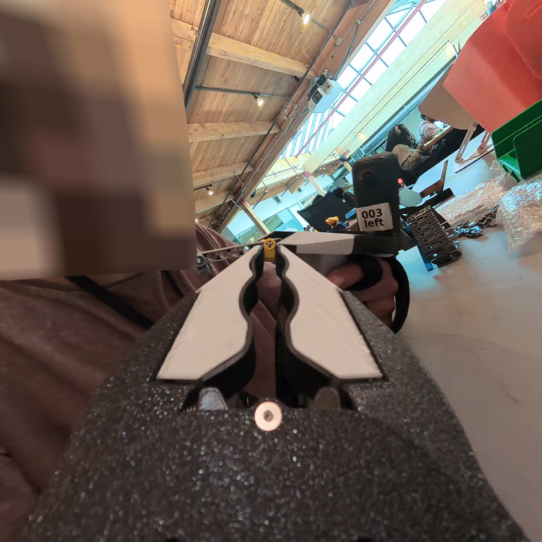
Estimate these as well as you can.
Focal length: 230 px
Is the grey beam at <225, 254> set back farther from the camera than pixel <347, 195>? True or false?
False.
How far from the camera would you say pixel <523, 367> is?
Its depth is about 16.5 cm.
Does pixel <447, 253> fall at a range of less than 72 cm from the camera? True or false?
True.
Depth to pixel <344, 5>, please.
Approximately 358.6 cm.
Which of pixel <226, 332> and pixel <88, 351> is at the front, depth-wise?
Pixel <226, 332> is closer.
From the camera, how far is pixel <253, 137>?
It's 489.8 cm away.
